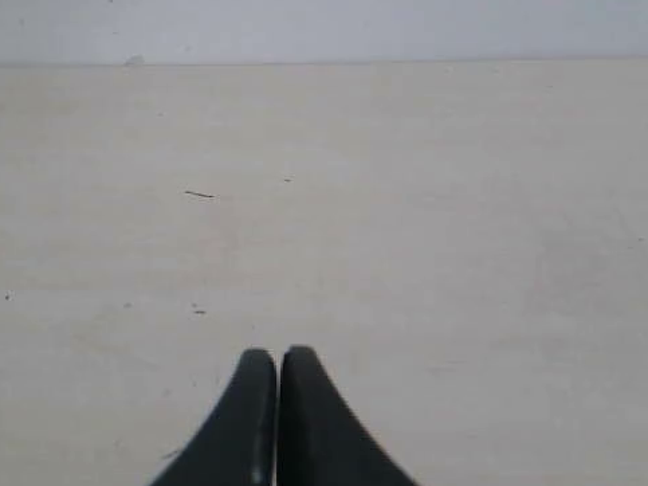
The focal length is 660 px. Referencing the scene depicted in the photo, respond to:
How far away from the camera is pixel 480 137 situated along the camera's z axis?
540 mm

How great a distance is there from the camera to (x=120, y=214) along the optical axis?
0.463 metres

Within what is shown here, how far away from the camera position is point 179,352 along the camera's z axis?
0.359 m

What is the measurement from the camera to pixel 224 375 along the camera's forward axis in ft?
1.136

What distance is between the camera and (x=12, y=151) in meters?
0.537

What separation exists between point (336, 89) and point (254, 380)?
0.544 metres

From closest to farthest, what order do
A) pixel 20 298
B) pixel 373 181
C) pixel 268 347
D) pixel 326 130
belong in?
pixel 268 347 < pixel 20 298 < pixel 373 181 < pixel 326 130

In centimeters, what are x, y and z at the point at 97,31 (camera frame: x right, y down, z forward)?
(-23.1, -21.6, 65.9)

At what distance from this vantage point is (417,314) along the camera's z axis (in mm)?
381

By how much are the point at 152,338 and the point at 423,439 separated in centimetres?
15.5

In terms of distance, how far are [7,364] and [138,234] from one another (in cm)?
12.4

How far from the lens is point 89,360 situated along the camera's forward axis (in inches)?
13.98

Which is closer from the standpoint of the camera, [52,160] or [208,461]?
[208,461]

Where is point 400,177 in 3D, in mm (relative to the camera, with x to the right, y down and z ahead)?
(57, -49, 495)

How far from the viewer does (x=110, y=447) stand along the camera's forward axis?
0.312m

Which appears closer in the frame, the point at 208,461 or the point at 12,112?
the point at 208,461

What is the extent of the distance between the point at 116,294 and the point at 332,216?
0.502 ft

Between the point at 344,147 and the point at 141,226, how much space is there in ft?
0.581

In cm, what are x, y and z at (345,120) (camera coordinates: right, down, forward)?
(1.9, -10.6, 57.1)

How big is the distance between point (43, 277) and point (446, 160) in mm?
301

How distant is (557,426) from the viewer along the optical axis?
1.056ft

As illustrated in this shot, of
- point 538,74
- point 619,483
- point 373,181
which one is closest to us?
point 619,483

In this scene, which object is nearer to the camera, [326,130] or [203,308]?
[203,308]
